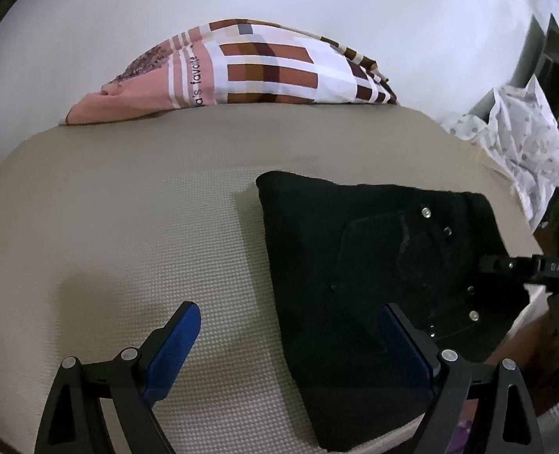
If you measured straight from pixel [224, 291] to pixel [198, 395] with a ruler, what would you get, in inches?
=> Best guess: 3.4 inches.
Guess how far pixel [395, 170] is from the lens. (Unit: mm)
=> About 341 millimetres from the camera.
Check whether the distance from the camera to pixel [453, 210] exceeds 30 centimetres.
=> no
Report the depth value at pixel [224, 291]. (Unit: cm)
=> Roughly 18.7 centimetres from the viewpoint.
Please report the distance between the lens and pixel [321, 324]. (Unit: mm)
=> Approximately 151 millimetres.
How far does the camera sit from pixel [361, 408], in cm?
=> Approximately 11.3 centimetres.
